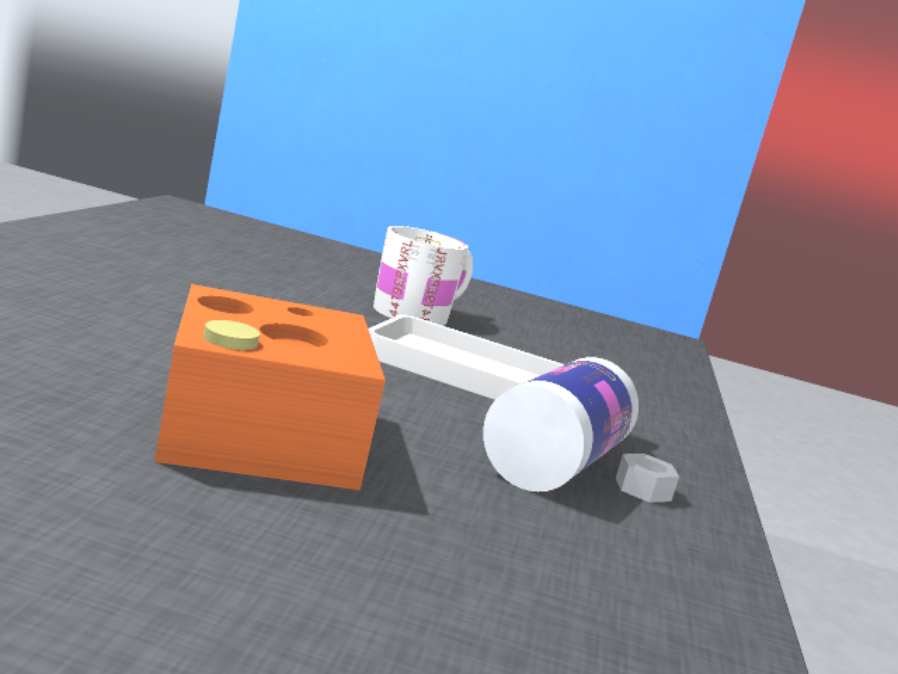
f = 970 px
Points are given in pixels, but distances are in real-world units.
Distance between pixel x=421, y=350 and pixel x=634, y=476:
0.20 meters
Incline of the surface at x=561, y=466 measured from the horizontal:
90°
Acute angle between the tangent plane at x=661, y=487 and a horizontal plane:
89°
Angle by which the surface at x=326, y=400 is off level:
90°
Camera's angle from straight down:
75°
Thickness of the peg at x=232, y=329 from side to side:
0.03 meters
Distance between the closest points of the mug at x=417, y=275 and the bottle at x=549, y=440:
0.21 meters
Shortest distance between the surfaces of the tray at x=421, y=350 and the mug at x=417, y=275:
0.04 meters
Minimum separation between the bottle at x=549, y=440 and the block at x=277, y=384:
0.07 meters
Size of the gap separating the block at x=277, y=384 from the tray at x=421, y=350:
0.11 meters
